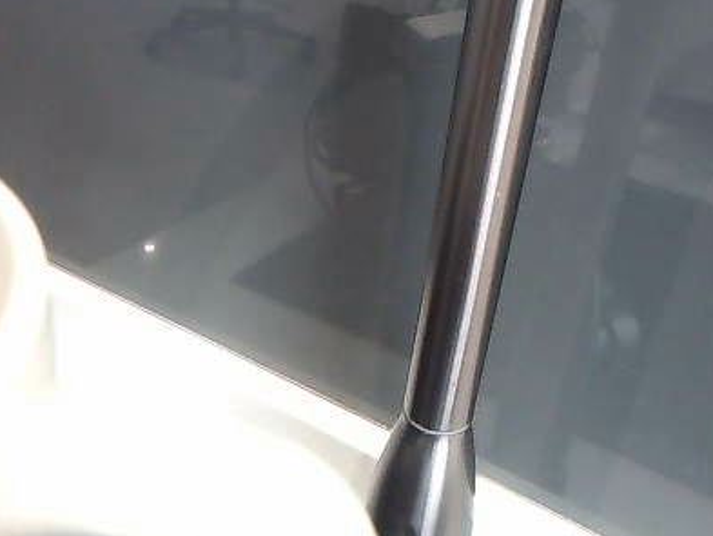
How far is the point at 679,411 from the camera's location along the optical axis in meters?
0.32

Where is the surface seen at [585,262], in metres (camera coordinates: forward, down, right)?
(0.312, -0.002, 0.088)

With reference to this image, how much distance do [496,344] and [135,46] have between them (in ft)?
0.69

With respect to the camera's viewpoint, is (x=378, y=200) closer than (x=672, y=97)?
No

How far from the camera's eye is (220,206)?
0.40 meters

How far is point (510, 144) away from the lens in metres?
0.23

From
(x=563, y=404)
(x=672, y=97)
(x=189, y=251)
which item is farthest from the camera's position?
(x=189, y=251)

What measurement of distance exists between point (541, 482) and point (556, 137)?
161 mm

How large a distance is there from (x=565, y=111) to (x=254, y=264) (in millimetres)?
174

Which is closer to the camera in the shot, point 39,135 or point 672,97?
point 672,97

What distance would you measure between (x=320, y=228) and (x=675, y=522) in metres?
0.20

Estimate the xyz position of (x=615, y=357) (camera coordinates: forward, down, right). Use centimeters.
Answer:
(32.1, 3.6, 10.3)

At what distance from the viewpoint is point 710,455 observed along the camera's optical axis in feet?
1.04

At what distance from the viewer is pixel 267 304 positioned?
0.41 metres

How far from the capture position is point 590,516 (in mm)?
360

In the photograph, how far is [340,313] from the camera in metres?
0.39

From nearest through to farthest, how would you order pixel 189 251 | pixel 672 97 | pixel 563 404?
pixel 672 97, pixel 563 404, pixel 189 251

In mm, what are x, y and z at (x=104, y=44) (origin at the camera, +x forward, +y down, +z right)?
(394, -103, -116)

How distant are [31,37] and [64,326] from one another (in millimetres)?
149

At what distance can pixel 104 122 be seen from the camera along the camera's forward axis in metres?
0.42

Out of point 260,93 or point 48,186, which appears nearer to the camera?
point 260,93

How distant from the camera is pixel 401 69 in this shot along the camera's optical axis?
0.32 meters

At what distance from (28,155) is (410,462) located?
0.29m
